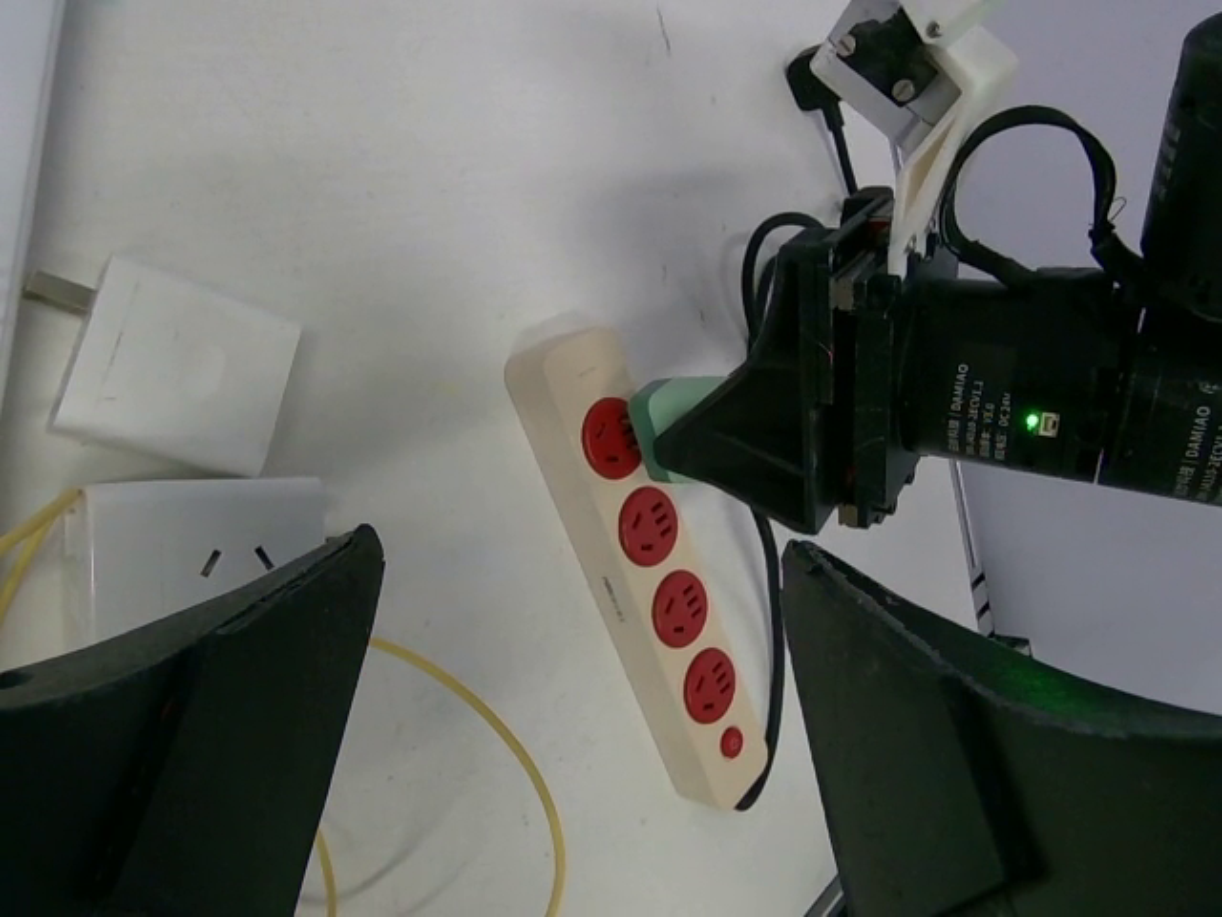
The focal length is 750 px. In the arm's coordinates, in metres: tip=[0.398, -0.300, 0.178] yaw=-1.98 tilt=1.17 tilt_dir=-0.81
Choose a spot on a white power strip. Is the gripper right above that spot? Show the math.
White power strip: pixel (569, 383)
Spot straight below the gripper: (292, 554)
Offset right in the picture ≈ 0.099 m
Offset up in the picture ≈ 0.075 m
Picture right, in the arm's axes = (cos(yaw), sin(yaw)) = (cos(-1.98), sin(-1.98)) = (-0.398, -0.917)
Picture up, in the arm's axes = (-sin(yaw), cos(yaw)) = (0.917, -0.398)
Move = offset right × picture right + offset up × picture up = 0.099 × (-0.398, -0.917) + 0.075 × (0.917, -0.398) = (0.029, -0.121) m
Target = tip + move = (0.398, -0.300) + (0.029, -0.121) = (0.427, -0.421) m
Length of the move = √(0.029² + (-0.121)²) = 0.124 m
Lined up (within 0.02 m)? 0.124 ≥ 0.02, so no
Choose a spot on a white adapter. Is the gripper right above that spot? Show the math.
White adapter: pixel (180, 367)
Spot straight below the gripper: (292, 554)
Offset right in the picture ≈ -0.049 m
Offset up in the picture ≈ 0.054 m
Picture right, in the arm's axes = (cos(yaw), sin(yaw)) = (cos(-1.98), sin(-1.98)) = (-0.398, -0.917)
Picture up, in the arm's axes = (-sin(yaw), cos(yaw)) = (0.917, -0.398)
Move = offset right × picture right + offset up × picture up = -0.049 × (-0.398, -0.917) + 0.054 × (0.917, -0.398) = (0.069, 0.023) m
Target = tip + move = (0.398, -0.300) + (0.069, 0.023) = (0.467, -0.277) m
Length of the move = √(0.069² + 0.023²) = 0.073 m
Lined up (within 0.02 m)? 0.073 ≥ 0.02, so no
